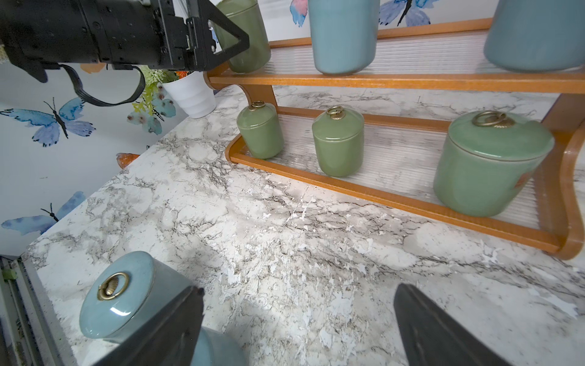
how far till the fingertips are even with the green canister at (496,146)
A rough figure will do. 12 cm
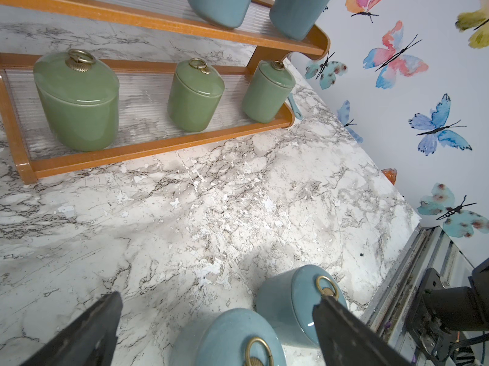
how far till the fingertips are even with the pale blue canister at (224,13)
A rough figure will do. 23 cm
